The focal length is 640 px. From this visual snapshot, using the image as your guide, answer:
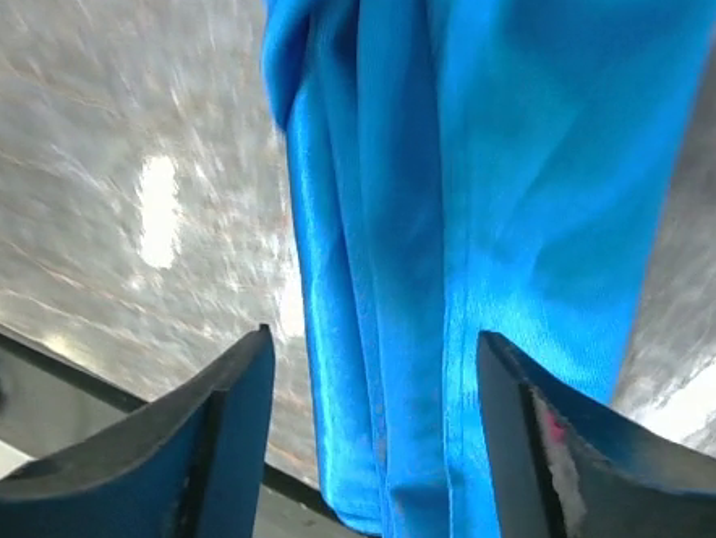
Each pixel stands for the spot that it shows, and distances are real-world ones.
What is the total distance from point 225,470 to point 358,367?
0.296 feet

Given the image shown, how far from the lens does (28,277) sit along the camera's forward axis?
270 millimetres

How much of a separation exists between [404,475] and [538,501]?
11.3 cm

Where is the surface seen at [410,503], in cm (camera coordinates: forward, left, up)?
(20.7, -1.7, -7.6)

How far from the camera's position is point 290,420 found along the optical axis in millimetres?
263

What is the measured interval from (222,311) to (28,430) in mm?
227

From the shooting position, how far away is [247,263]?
0.21m

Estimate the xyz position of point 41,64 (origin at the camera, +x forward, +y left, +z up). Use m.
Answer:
(0.186, 0.092, 0.060)

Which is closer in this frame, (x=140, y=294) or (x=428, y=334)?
(x=428, y=334)

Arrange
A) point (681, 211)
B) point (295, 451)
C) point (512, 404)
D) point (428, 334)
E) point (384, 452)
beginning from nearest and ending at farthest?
point (512, 404) → point (681, 211) → point (428, 334) → point (384, 452) → point (295, 451)

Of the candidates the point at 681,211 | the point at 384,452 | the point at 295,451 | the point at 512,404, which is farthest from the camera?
the point at 295,451

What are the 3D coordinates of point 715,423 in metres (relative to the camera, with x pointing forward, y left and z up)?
(0.174, -0.101, -0.044)

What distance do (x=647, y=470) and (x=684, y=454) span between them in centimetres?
1.1

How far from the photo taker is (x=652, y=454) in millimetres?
77

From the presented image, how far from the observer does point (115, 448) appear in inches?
3.33

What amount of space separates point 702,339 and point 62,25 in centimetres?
18.9

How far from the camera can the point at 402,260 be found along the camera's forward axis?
158mm

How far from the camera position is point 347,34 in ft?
0.44

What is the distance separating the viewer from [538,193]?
0.14 meters

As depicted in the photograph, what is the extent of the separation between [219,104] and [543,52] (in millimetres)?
88

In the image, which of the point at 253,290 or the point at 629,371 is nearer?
the point at 629,371

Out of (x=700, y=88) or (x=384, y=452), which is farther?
(x=384, y=452)

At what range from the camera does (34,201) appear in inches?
9.14
